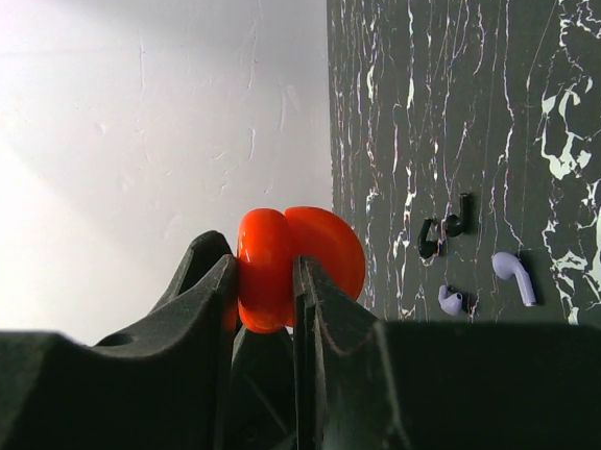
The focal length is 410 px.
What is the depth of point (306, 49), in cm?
71.8
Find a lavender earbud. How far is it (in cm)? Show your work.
Pixel: (508, 266)
Endpoints: (495, 253), (534, 295)
Size in pixels = sqrt((534 - 495)**2 + (295 - 253)**2) = 57 px
True size ~ 2.9 cm
Depth = focal length * true size / size in pixels = 410 * 2.9 / 57 = 20.9 cm
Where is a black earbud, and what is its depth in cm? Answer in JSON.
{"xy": [457, 224], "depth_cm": 27.9}
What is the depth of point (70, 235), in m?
0.785
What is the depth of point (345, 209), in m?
0.662
